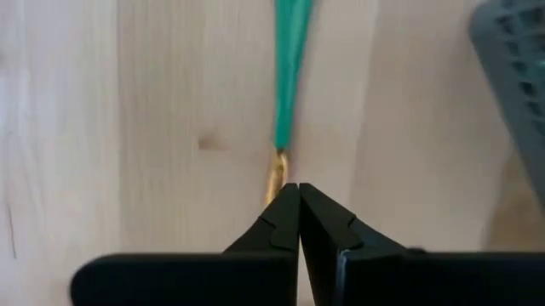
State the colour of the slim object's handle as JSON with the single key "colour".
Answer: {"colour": "teal"}
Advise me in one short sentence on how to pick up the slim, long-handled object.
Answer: Line the jaws up on either side of its narrow shaft and close them gently.
Depth reading at point (85, 63)?
Answer: Around 6.0 inches.
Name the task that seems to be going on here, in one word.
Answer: Grasping
For this image, determine the depth of point (389, 78).
Answer: Around 6.2 inches.
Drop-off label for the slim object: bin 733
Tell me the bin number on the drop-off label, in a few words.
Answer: Bin 733
